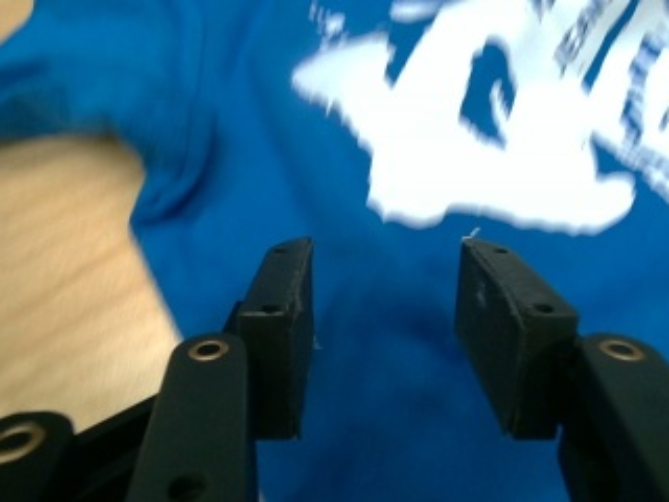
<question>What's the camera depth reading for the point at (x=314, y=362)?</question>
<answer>11.6 centimeters.</answer>
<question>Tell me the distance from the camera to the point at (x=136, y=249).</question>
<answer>13.4 centimeters.</answer>
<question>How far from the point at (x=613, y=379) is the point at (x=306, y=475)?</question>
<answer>6.8 centimeters.</answer>
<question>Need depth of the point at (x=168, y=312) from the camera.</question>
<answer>12.5 centimeters.</answer>
